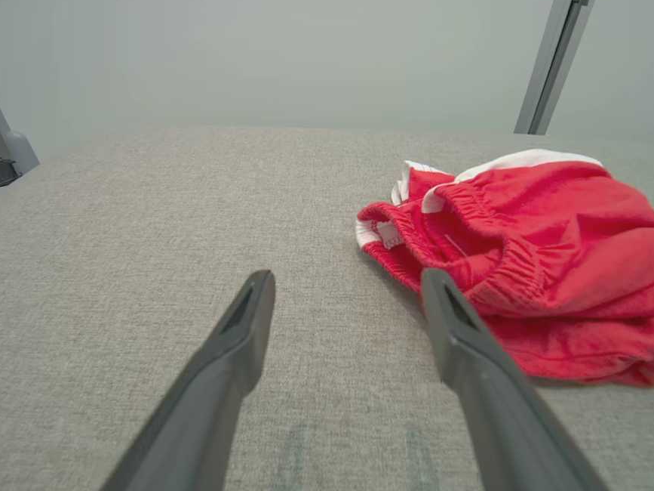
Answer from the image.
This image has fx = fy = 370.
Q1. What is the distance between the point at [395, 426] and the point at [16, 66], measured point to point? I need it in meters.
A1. 0.771 m

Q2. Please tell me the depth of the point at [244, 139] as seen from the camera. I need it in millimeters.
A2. 369 mm

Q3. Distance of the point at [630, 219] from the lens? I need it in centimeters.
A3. 16.5 cm

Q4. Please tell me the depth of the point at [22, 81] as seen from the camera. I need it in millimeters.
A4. 606 mm

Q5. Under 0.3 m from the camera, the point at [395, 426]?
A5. yes

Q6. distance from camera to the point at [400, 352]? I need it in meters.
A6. 0.174 m

